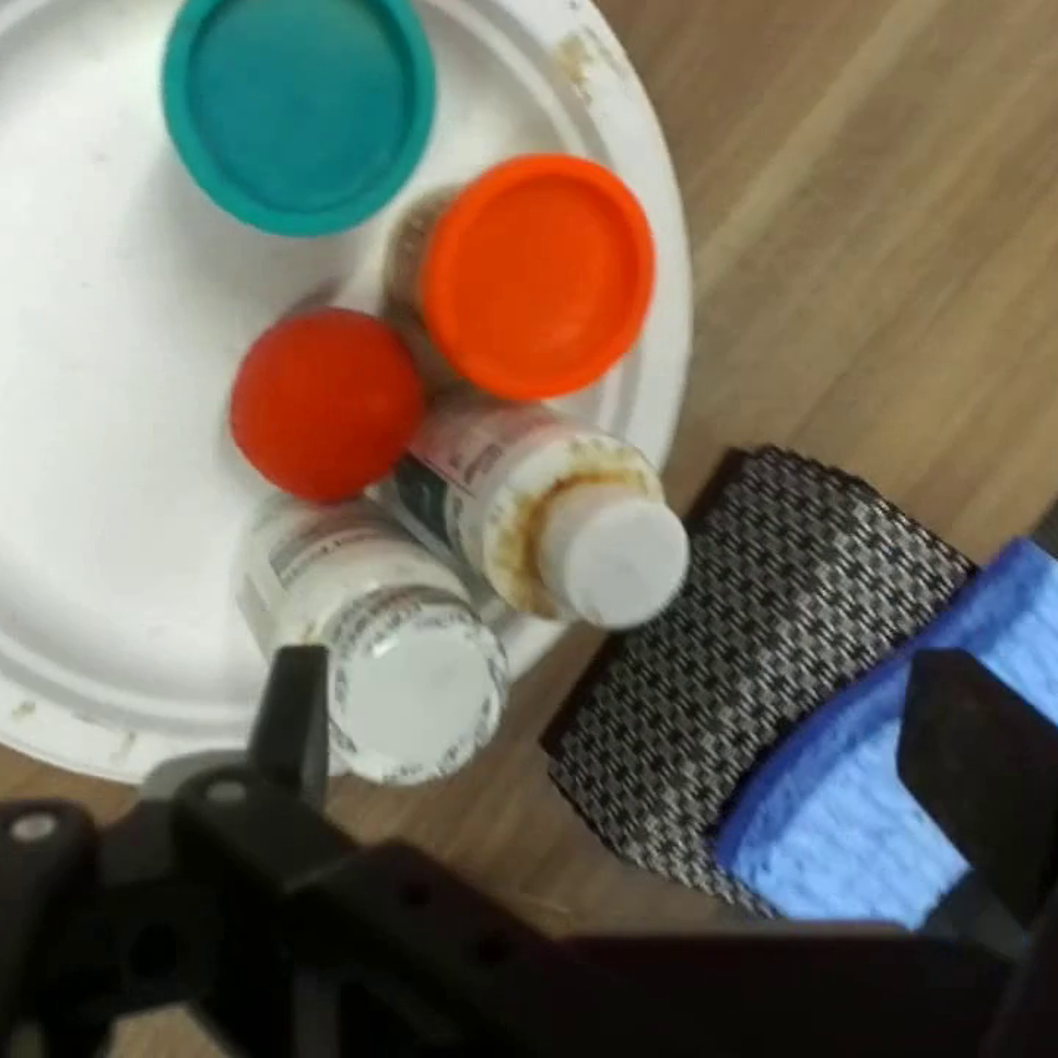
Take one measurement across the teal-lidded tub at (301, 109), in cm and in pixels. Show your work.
Physical size ≈ 4.9 cm
Edges: (165, 119), (432, 119)
Size in pixels = 432 − 165 = 267 px
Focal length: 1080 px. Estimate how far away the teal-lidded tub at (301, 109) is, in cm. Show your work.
Depth = focal length × physical size / size in pixels = 1080 × 4.9 / 267 = 19.8 cm
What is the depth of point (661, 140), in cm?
25.7
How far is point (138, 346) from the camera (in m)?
0.25
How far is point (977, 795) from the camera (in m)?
0.14
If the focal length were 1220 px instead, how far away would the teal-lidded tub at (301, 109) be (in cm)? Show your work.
Depth = focal length × physical size / size in pixels = 1220 × 4.9 / 267 = 22.4 cm
